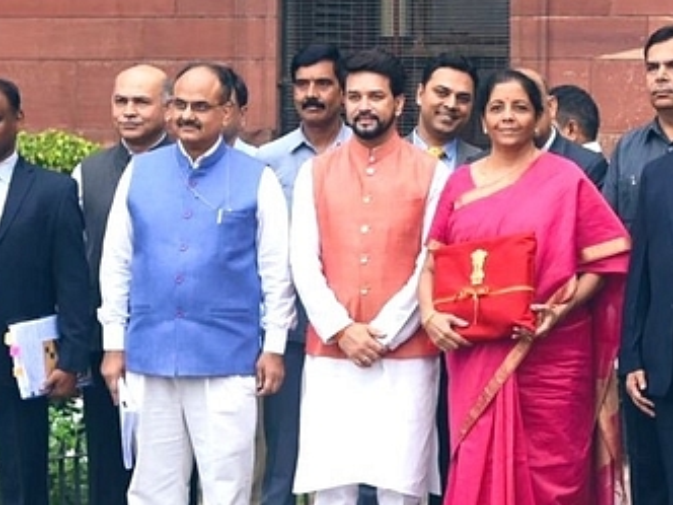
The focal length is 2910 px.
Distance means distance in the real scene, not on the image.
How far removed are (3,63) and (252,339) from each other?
910cm

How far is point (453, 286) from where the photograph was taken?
10.1 m

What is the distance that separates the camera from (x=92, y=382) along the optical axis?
10.9 meters

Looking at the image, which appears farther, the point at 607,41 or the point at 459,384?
the point at 607,41

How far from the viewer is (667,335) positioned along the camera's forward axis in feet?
32.9

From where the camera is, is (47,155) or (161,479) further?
(47,155)

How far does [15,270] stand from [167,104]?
944mm

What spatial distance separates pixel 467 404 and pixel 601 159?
1.69 metres

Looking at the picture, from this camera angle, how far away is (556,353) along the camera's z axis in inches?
401

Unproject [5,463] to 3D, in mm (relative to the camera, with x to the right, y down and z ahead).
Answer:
(-1218, 775, 10766)

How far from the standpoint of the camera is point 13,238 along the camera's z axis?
10672 millimetres

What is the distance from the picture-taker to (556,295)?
10.1 m

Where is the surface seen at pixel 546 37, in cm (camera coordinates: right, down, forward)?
(130, -134, 1809)

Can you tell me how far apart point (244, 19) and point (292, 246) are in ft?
27.6

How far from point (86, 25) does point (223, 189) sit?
344 inches

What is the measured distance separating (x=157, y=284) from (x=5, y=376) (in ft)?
2.15

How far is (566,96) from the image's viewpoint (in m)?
12.8

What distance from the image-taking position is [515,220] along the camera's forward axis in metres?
10.1

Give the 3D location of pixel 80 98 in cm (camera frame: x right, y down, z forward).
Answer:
(-168, -101, 1918)

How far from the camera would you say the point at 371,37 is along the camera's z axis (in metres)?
18.8
